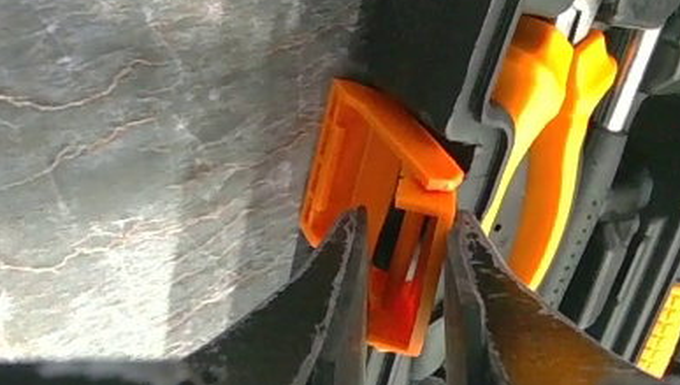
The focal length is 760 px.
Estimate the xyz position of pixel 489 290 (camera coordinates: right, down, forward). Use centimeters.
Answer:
(2.0, 1.3, 9.9)

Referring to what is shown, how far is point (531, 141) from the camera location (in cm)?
16.5

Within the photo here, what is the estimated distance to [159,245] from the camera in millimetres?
158

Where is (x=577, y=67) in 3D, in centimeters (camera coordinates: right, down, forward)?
(5.5, -2.9, 17.1)

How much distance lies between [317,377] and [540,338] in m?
0.026

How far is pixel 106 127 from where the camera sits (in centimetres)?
13.8

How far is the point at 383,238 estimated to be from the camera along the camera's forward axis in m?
0.149

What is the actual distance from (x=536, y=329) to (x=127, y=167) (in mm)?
87

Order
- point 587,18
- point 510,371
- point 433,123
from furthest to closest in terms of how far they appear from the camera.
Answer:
1. point 587,18
2. point 433,123
3. point 510,371

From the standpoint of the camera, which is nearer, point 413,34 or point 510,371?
point 510,371

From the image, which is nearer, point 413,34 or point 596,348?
point 596,348

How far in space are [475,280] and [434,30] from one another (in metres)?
0.064

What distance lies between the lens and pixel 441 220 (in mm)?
139

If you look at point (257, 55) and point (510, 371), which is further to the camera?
point (257, 55)

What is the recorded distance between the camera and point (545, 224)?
0.599 feet

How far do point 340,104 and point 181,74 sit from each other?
35mm

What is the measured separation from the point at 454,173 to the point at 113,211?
64mm

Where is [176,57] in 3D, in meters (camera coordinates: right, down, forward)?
(-0.029, -0.025, 0.139)

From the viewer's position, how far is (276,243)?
0.587 ft

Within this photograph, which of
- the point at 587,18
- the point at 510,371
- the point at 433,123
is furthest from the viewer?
the point at 587,18

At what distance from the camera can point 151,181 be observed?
0.490 feet

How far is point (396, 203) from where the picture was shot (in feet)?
0.468

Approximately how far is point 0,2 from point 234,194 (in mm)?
62
